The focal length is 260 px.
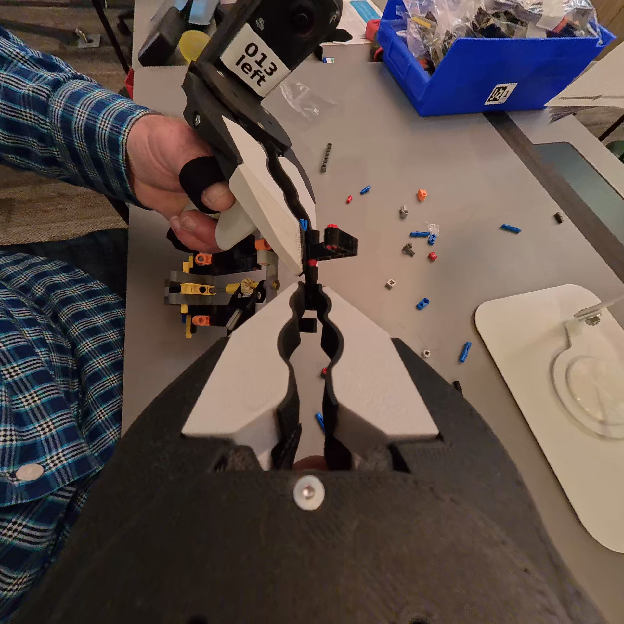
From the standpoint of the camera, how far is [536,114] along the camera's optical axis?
1.569 ft

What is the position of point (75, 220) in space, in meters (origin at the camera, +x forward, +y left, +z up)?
(1.129, 1.021, 0.396)

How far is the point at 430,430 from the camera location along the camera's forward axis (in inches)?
2.54

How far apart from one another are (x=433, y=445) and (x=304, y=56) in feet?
0.786

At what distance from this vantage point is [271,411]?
0.068 m

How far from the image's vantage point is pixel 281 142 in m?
0.191

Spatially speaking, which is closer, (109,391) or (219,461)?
(219,461)

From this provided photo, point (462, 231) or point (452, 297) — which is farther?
point (462, 231)

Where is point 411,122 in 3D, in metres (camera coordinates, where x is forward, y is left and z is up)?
(0.435, -0.166, 0.315)

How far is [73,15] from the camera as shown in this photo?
72.18 inches

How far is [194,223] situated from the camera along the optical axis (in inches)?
7.81

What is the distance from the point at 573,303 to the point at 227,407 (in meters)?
0.404

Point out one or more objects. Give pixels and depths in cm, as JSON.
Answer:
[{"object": "plaid sleeve", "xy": [60, 111], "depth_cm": 19.7}, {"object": "grey table", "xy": [371, 152], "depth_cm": 39.6}]

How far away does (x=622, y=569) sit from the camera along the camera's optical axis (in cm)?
20.5

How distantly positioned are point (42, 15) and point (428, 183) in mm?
3071

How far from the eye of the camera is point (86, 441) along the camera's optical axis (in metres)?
0.216

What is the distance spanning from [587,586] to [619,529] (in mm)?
53

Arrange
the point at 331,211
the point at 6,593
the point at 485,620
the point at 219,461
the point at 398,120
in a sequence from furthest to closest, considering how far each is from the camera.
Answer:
the point at 398,120, the point at 331,211, the point at 6,593, the point at 219,461, the point at 485,620
